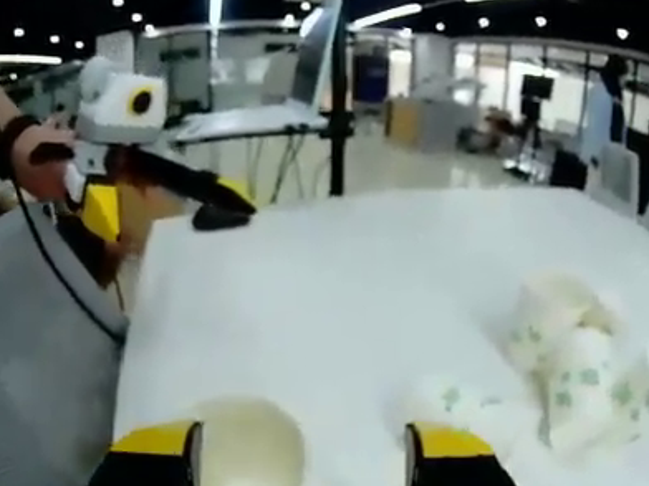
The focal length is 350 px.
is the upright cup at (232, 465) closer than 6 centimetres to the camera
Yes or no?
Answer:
No.
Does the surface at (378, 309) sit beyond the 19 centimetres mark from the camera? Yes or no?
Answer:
Yes.
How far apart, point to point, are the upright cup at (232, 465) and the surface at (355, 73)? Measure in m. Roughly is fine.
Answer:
Just about 5.83 metres.
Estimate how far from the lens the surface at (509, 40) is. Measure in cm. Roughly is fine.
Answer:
It's about 449 centimetres away.
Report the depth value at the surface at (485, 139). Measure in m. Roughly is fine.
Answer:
Depth: 4.80 metres.
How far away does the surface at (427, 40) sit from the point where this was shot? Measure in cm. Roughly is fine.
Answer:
Around 504 centimetres.
